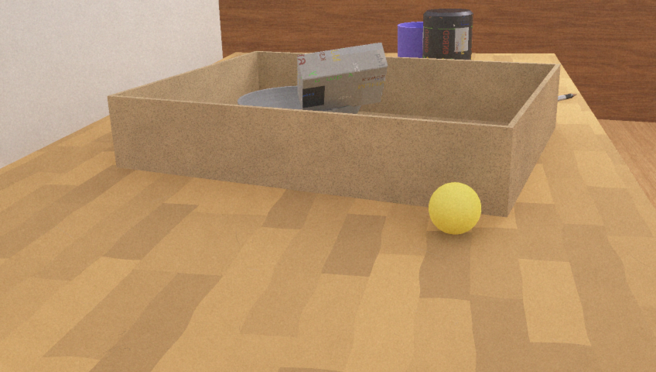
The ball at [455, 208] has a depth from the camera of 0.521 m.
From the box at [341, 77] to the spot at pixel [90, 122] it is 0.428 m.
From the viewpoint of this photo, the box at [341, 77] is 0.714 m away.
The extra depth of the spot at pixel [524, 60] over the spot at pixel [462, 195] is 0.751 m.
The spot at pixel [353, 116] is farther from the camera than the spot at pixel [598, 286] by 0.143 m.
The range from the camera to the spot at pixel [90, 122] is 0.972 m.
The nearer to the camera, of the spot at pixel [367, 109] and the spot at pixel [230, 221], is the spot at pixel [230, 221].
